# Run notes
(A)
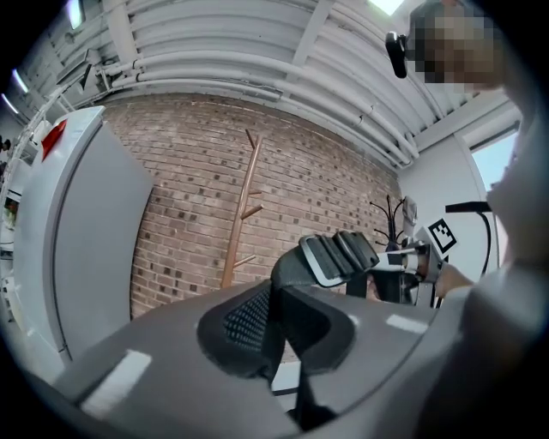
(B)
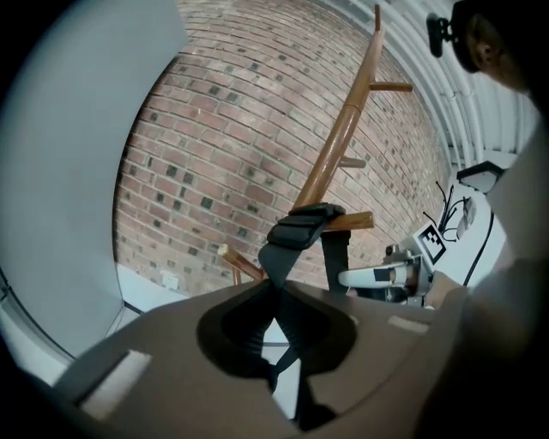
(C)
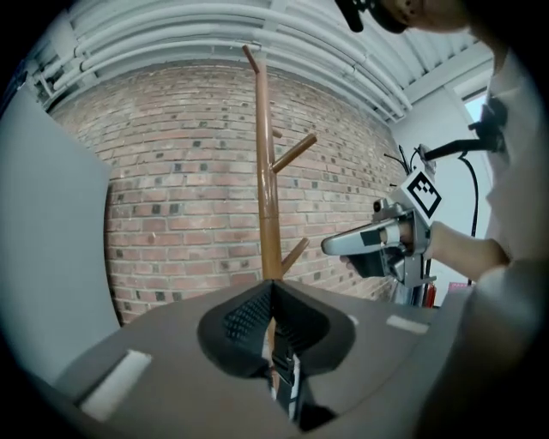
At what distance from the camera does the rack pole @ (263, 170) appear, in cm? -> roughly 20.7 cm
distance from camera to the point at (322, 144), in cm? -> roughly 70.4 cm
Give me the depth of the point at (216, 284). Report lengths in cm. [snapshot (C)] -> roughly 45.6 cm
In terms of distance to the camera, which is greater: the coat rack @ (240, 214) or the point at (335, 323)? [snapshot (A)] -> the coat rack @ (240, 214)
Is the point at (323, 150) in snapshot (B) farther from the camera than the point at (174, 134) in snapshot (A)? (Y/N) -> N
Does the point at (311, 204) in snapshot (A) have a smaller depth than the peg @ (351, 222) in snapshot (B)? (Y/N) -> N
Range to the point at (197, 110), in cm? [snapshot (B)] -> roughly 35.2 cm
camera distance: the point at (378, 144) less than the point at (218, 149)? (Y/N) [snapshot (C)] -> N
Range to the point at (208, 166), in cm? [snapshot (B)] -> roughly 42.9 cm
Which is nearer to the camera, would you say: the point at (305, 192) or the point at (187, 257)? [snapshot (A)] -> the point at (187, 257)
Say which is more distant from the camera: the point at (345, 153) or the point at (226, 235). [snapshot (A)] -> the point at (345, 153)
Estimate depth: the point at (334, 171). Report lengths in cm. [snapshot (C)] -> roughly 70.6 cm
